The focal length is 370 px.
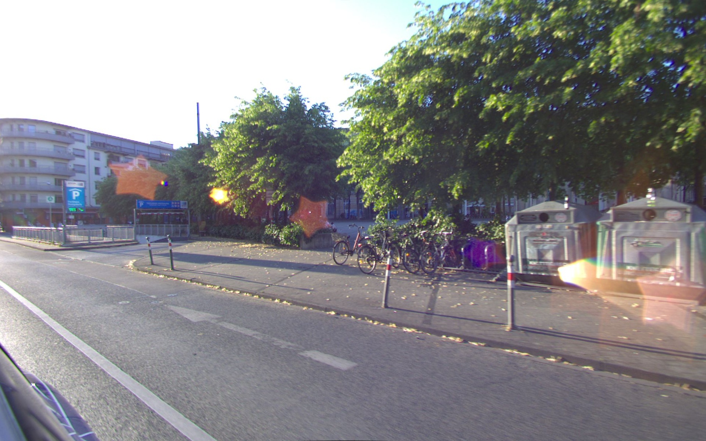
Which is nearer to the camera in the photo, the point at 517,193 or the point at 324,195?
the point at 517,193

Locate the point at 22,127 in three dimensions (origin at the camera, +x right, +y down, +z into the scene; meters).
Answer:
(-53.59, -14.69, 60.58)

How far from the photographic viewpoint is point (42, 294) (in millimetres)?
7624

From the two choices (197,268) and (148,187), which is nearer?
(197,268)

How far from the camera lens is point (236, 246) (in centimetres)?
1858

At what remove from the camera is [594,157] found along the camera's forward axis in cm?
796

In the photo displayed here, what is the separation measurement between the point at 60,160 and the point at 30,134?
19.1ft

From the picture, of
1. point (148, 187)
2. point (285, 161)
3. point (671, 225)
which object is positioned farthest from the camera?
point (148, 187)

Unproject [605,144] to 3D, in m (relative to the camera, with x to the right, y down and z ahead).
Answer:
(5.52, -1.55, 7.87)

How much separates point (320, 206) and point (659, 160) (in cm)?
1239

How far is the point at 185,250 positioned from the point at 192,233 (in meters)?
18.8

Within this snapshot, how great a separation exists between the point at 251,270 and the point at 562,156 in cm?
902

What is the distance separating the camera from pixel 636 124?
6.62 meters

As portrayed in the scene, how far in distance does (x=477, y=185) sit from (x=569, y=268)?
10.0 feet

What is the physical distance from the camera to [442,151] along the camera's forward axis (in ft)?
34.0

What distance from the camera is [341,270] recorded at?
32.4 feet

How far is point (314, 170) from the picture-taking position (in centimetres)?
1617

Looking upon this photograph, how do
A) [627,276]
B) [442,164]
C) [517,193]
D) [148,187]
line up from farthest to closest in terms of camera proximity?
[148,187] → [442,164] → [517,193] → [627,276]

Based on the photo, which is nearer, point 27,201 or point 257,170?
point 257,170

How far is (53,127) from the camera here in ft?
208

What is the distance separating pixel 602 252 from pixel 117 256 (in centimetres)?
1842

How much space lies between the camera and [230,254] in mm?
14979

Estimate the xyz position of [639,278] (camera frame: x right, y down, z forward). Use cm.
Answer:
(475, 93, 595)
